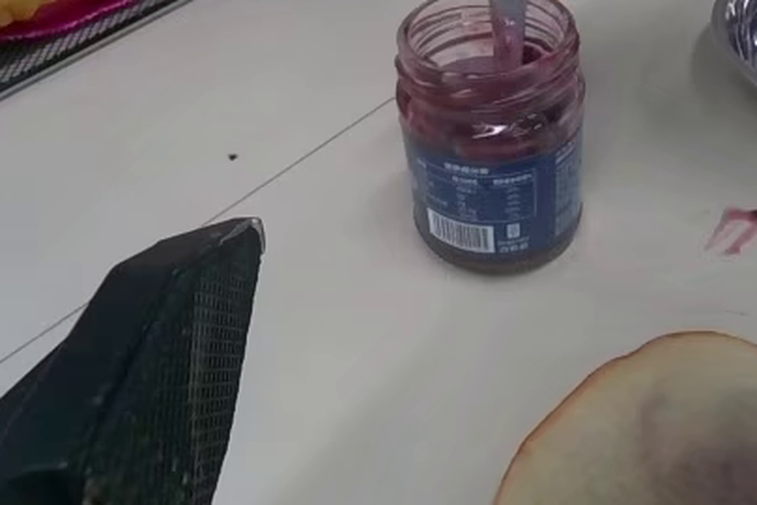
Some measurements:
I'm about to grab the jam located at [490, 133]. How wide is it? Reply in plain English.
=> The jam located at [490, 133] measures 5.4 centimetres across.
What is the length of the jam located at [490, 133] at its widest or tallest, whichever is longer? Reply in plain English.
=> The maximum extent of the jam located at [490, 133] is roughly 8.2 centimetres.
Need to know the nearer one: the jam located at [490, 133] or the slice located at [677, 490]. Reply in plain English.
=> Of the jam located at [490, 133] and the slice located at [677, 490], the camera is closer to the slice.
